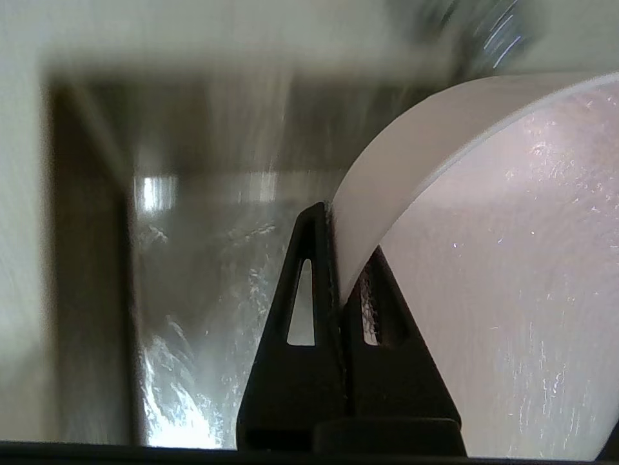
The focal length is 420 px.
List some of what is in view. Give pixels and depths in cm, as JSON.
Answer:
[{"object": "pale pink bowl", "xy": [532, 258], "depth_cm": 16.9}]

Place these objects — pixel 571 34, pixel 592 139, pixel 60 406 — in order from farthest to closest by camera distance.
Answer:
1. pixel 571 34
2. pixel 60 406
3. pixel 592 139

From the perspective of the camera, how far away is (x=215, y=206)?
462mm

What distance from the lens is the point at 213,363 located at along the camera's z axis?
425 millimetres

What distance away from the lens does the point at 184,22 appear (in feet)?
0.903

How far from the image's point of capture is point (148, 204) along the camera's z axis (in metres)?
0.443

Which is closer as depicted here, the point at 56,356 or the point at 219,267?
the point at 56,356

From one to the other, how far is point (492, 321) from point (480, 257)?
2.6 centimetres

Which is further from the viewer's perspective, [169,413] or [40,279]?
[169,413]

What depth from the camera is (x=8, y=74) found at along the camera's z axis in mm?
237

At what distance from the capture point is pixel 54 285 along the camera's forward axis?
22.4 centimetres

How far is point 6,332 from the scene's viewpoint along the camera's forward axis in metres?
0.211

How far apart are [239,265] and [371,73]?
9.45 inches

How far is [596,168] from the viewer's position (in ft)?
0.489

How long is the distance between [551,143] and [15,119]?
269mm

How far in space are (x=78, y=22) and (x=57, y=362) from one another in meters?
0.205

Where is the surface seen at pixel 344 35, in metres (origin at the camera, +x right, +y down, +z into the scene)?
(0.026, -0.144, 0.310)

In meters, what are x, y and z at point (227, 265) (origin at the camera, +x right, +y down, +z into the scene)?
(-0.089, 0.036, 0.454)
